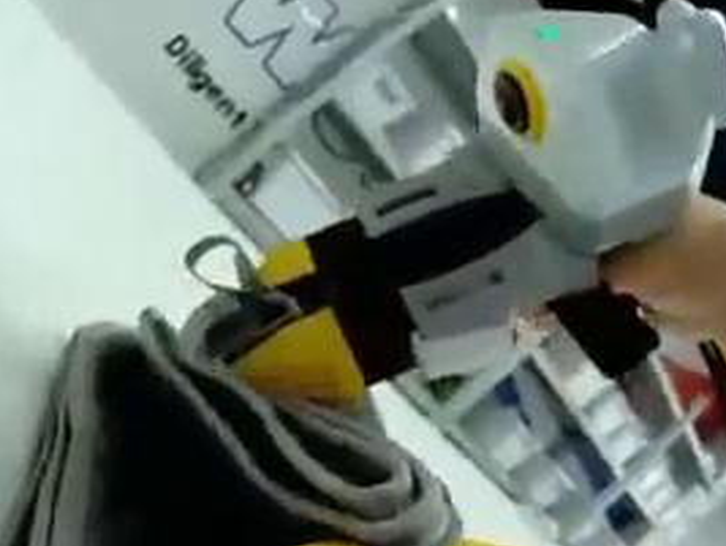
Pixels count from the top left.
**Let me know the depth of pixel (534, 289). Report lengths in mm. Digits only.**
188

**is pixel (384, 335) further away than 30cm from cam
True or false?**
false

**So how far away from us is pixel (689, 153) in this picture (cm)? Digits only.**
15.7

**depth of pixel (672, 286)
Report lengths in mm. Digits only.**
201

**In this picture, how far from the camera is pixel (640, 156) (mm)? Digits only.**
159

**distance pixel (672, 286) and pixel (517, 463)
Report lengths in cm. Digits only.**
336.9

